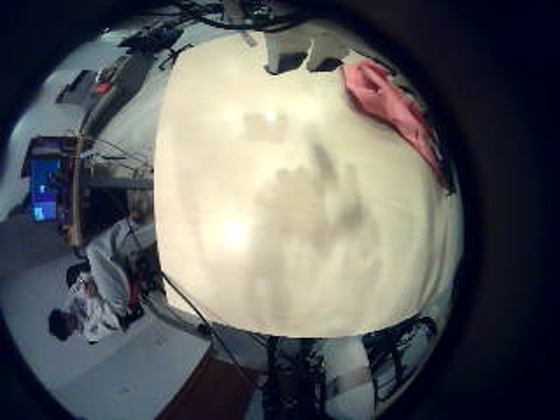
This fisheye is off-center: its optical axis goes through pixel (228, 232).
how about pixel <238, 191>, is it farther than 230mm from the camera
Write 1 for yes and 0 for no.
0
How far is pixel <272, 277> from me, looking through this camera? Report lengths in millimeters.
186mm from the camera.
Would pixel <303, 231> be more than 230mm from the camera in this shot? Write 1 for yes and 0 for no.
0
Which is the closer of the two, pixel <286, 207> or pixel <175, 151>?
Going with pixel <286, 207>.
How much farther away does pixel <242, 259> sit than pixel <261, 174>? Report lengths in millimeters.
Just about 33mm.
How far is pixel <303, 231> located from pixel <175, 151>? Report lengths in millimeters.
It's about 251mm.
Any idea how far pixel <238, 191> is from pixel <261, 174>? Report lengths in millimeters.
Somewhere around 40mm.
